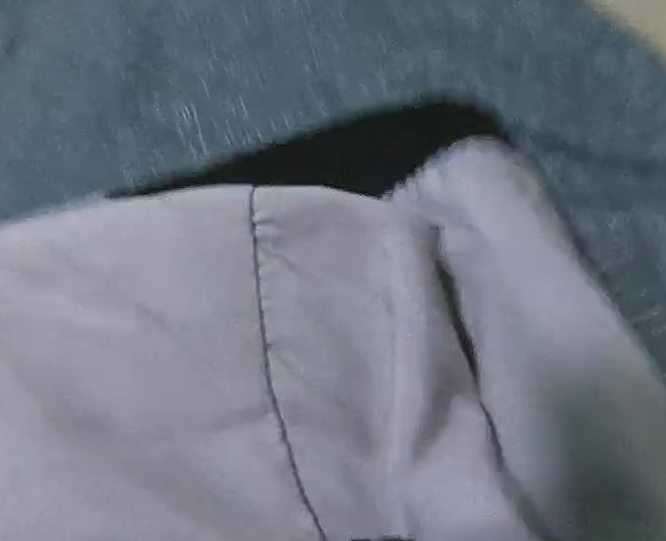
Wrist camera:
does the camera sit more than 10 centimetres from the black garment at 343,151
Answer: yes
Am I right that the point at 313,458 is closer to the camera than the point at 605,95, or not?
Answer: yes
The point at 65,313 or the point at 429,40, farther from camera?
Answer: the point at 429,40
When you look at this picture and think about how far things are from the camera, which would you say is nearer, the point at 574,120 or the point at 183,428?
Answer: the point at 183,428
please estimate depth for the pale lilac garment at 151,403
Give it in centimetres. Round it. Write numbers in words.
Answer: thirteen centimetres
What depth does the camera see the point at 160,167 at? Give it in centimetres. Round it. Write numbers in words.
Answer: twenty-six centimetres
